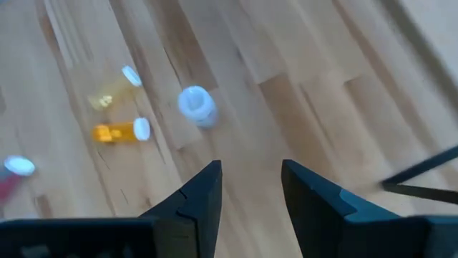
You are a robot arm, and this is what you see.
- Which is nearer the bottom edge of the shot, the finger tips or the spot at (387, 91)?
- the finger tips
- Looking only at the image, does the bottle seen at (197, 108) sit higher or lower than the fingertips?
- higher
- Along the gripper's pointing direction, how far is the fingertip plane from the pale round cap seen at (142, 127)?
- 15.5cm
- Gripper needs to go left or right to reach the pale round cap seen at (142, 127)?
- left
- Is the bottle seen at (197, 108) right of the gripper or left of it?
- left
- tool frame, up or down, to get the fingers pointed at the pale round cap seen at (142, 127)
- down
